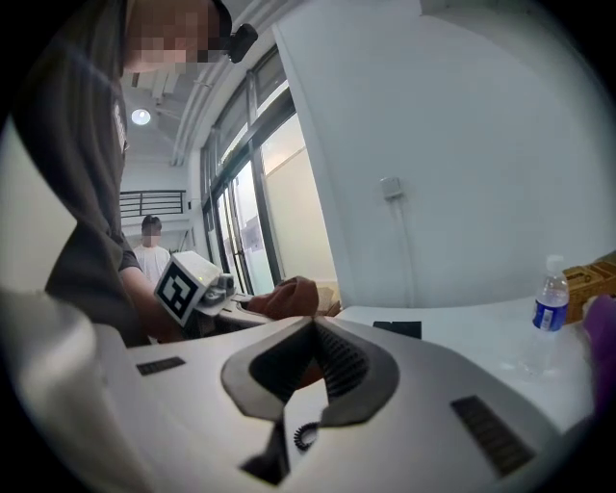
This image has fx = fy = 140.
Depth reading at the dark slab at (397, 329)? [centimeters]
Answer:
approximately 28.1 cm
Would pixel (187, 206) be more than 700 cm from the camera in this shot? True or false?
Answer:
false
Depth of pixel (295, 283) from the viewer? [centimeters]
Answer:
approximately 21.3 cm
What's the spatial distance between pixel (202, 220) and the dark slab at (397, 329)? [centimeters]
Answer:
approximately 392.0 cm
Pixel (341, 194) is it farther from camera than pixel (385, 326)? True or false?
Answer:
true
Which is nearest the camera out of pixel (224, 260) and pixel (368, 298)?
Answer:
pixel (368, 298)
